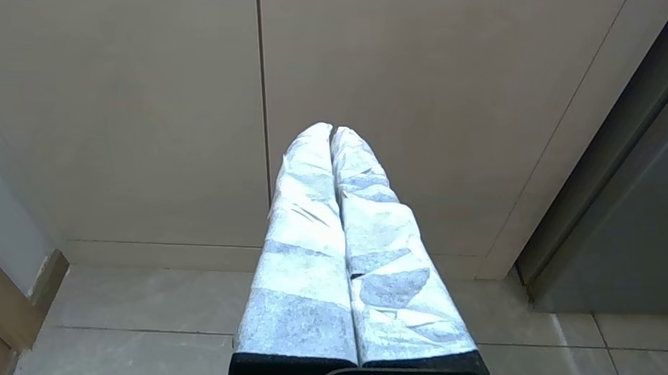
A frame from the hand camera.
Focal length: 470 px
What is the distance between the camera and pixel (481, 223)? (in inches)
37.9 in or so.
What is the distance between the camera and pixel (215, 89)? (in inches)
26.8 in or so.
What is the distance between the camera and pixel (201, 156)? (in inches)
31.1 in or so.
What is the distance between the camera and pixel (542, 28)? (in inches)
24.8 in or so.
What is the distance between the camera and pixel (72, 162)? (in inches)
31.0 in or so.
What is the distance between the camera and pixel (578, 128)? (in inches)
30.4 in or so.
